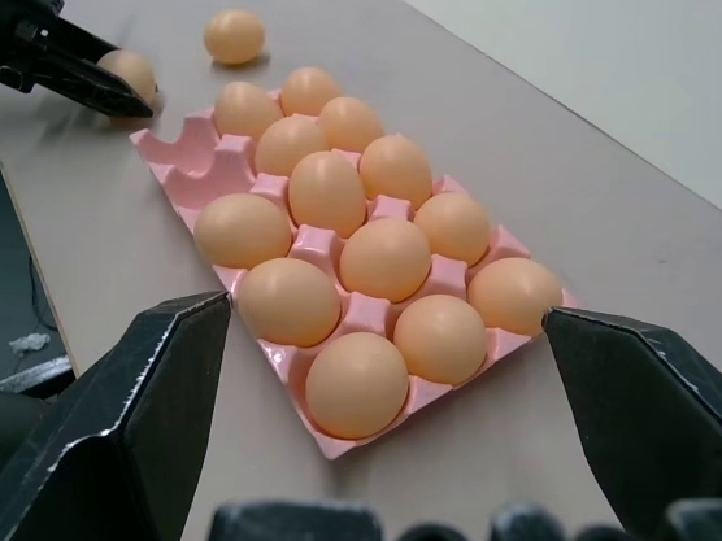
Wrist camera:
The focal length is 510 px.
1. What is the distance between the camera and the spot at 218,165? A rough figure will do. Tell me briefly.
Estimated at 29 cm.
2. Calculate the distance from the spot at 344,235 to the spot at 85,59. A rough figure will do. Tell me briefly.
~25 cm
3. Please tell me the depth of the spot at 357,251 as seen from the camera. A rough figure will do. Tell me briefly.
The camera is 24 cm from the spot at 357,251.
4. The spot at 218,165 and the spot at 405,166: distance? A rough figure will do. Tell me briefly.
Estimated: 11 cm.
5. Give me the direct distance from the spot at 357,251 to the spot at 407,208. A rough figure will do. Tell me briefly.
That's roughly 5 cm.
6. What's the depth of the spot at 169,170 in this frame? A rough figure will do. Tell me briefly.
28 cm or so.
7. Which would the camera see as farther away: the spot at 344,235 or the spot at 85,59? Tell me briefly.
The spot at 85,59 is farther.
